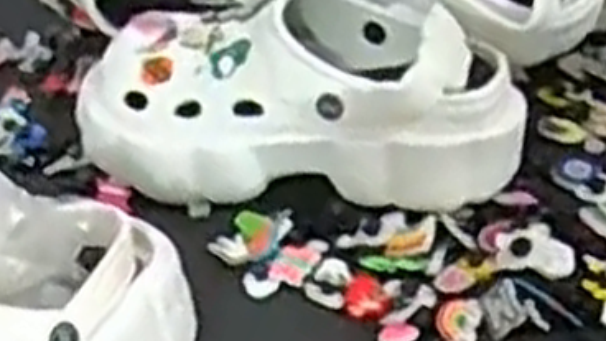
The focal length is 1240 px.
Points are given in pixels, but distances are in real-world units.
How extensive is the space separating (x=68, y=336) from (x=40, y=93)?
1.208ft

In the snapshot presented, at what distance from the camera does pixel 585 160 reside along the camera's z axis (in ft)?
2.435

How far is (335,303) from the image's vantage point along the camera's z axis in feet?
2.108

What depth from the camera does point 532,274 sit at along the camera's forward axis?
2.130ft

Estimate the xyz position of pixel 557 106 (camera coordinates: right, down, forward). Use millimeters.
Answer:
(162, -41, 788)

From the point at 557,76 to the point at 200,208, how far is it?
265 mm

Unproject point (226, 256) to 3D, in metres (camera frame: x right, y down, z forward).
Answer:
(-0.042, 0.047, 0.674)

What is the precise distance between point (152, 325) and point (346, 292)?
0.125 meters

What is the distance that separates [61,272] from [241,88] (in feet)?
0.666

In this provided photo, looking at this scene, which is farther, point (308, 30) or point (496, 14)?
point (308, 30)

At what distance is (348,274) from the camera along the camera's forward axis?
2.162 feet

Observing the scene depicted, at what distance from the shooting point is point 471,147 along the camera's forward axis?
0.669 metres

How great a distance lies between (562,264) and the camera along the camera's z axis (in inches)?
25.51

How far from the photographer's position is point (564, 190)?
0.711 m

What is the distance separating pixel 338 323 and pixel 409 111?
119 mm

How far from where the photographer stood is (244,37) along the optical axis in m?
0.712

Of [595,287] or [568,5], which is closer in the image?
[595,287]

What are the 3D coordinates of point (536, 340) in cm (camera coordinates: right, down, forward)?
(11.6, 8.5, 61.3)

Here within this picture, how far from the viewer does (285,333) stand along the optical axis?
0.633 metres

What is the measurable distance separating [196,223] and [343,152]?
0.322 ft
